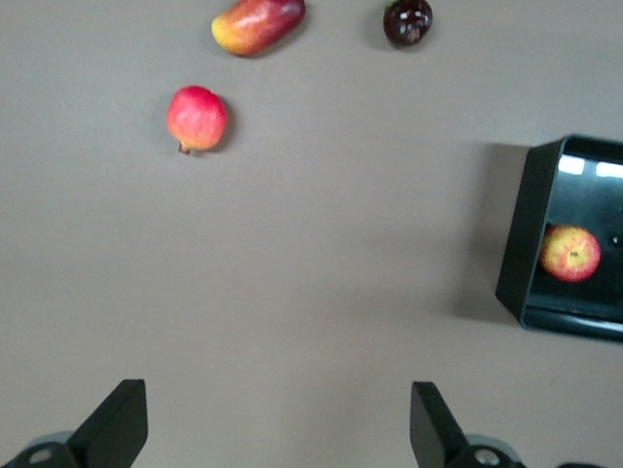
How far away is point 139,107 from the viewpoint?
24.31 inches

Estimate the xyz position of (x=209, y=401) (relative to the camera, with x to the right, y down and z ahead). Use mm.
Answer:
(-156, 255, 682)

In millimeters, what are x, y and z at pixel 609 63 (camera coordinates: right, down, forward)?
(400, -229, 603)

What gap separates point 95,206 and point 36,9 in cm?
27.3

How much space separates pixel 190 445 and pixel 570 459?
1.921 ft

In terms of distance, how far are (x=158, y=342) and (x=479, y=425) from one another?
502 mm

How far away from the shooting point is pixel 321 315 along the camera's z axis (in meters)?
0.659

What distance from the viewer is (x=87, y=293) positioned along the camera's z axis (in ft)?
2.160

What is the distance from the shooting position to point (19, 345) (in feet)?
2.203

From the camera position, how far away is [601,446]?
68.5 cm

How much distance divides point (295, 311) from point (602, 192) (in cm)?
46.6

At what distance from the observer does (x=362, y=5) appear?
595 millimetres

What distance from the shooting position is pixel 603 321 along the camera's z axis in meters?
0.656

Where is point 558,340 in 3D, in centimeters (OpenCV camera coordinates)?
(36.5, 15.8, 66.2)

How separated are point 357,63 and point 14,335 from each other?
2.107 feet

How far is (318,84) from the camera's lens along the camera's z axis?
0.611m

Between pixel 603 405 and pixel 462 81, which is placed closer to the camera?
pixel 462 81

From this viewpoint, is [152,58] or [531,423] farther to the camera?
[531,423]

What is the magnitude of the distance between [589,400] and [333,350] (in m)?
0.394

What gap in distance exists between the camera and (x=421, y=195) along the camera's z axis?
2.073 ft

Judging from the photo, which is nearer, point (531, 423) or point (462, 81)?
point (462, 81)
